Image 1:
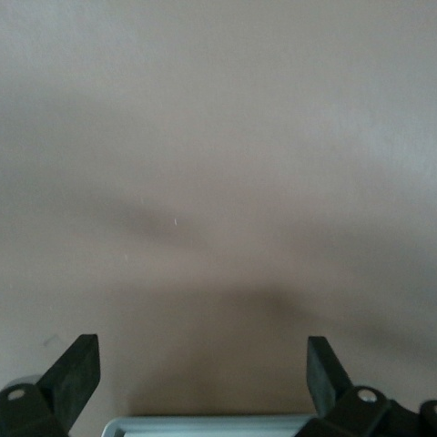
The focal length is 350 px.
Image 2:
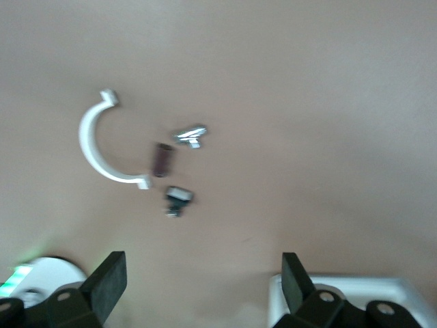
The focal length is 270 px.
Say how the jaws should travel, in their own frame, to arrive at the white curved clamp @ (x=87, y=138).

Travel 24.6 cm left, 8.5 cm up and 34.7 cm forward.

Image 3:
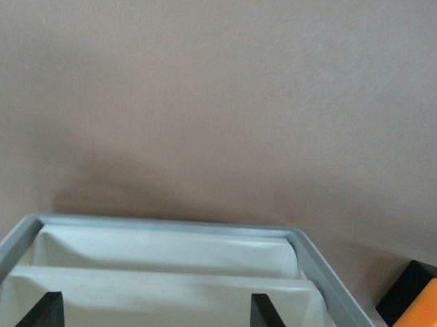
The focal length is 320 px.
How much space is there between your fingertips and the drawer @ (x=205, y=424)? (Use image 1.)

About 25.1 cm from the drawer @ (x=205, y=424).

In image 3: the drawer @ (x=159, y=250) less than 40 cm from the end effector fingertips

yes

